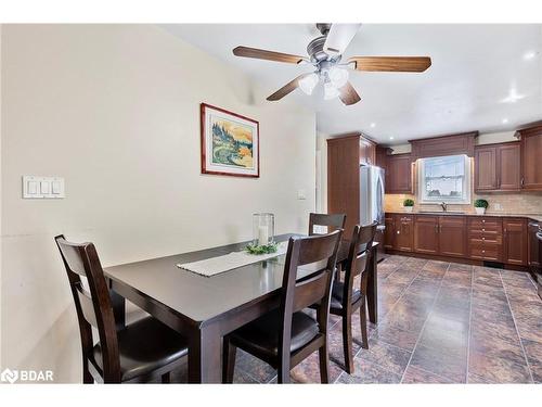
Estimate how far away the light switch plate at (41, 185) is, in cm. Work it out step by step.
Edge pixels: (22, 187), (65, 187)
Real span ≈ 21.6 cm
Apparent span = 65 - 22 = 43 px
Focal length ≈ 250 px
Distance = focal length · real span / apparent span = 250 · 21.6 / 43 = 125.6 cm
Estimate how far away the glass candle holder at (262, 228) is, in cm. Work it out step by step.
Edge pixels: (263, 212), (263, 245)
Real span ≈ 24.8 cm
Apparent span = 245 - 212 = 33 px
Distance = focal length · real span / apparent span = 250 · 24.8 / 33 = 187.9 cm
